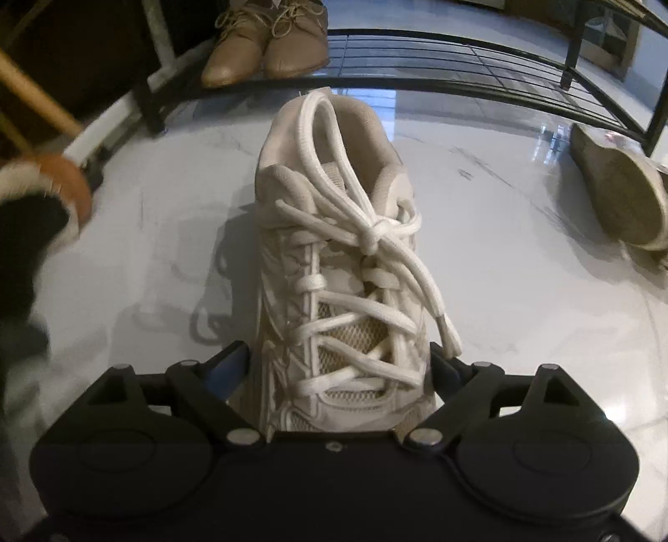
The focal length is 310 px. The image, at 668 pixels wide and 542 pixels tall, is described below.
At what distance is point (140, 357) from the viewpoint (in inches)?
7.30

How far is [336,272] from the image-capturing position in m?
0.111

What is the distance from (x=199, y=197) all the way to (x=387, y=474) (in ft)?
0.956

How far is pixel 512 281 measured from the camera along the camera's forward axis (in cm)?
20.4

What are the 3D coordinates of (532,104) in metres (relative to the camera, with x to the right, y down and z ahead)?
(0.236, -0.208, 0.276)

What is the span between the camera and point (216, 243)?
0.239 metres

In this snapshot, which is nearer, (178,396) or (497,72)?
(178,396)

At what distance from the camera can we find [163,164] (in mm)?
319

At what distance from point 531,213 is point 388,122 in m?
0.192

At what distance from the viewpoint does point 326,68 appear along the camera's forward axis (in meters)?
0.451

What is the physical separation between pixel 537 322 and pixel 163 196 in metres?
0.357

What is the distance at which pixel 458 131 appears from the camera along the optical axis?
317 millimetres

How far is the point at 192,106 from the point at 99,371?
42.6cm

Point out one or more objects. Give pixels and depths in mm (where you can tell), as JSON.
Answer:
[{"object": "cream sneaker", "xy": [334, 250], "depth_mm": 111}, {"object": "shoe rack", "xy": [459, 79]}]

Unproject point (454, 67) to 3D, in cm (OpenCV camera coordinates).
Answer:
(22.4, -39.5, 45.9)

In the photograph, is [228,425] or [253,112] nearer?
[228,425]

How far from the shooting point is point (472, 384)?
0.077m
